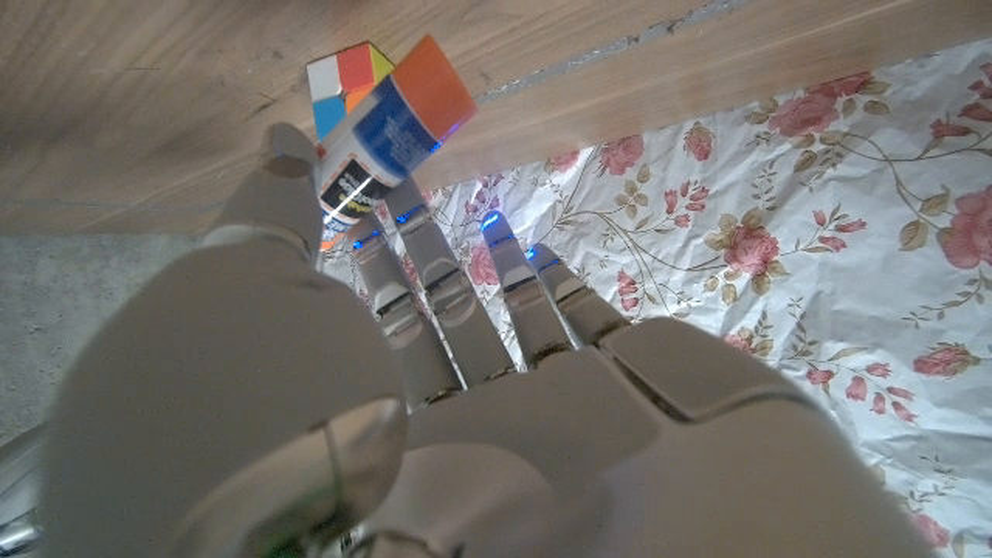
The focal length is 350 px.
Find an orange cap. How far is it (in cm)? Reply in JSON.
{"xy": [428, 82], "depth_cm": 10.6}
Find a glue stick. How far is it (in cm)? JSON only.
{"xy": [408, 117], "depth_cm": 10.8}
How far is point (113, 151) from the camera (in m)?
0.310
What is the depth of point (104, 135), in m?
0.282
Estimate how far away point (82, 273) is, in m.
0.575
